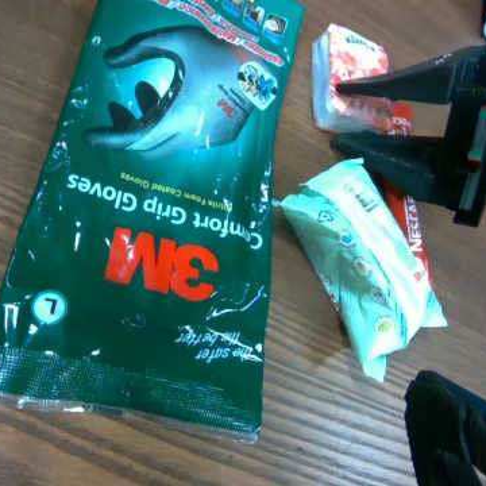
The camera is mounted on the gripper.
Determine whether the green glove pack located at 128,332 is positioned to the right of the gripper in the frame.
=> no
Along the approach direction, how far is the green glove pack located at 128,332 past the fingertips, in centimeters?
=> 10.2 centimeters
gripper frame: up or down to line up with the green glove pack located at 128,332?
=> down
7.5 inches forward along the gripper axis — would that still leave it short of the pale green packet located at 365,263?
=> no
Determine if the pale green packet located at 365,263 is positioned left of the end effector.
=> no
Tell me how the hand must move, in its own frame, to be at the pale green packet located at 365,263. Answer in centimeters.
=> right 10.5 centimeters, then down 4.6 centimeters, then forward 14.5 centimeters
